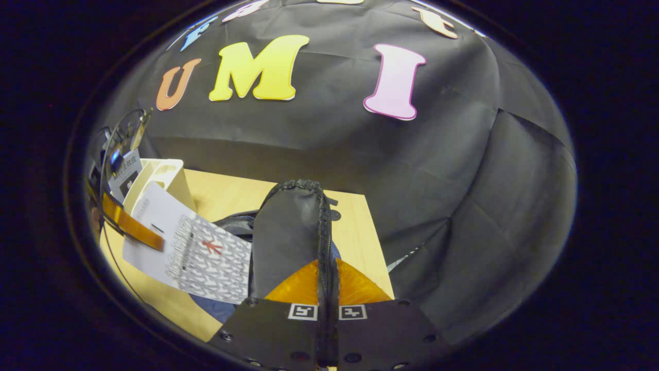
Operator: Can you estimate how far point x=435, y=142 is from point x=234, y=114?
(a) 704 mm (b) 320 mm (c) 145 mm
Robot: a
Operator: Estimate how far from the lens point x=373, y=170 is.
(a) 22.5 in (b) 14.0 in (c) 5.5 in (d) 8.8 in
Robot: a
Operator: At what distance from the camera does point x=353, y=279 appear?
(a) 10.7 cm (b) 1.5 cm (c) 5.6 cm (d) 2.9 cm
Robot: a
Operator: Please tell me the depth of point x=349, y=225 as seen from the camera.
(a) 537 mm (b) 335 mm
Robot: a
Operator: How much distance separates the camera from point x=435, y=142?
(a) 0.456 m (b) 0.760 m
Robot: a
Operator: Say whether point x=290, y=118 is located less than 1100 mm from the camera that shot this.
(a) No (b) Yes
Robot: b
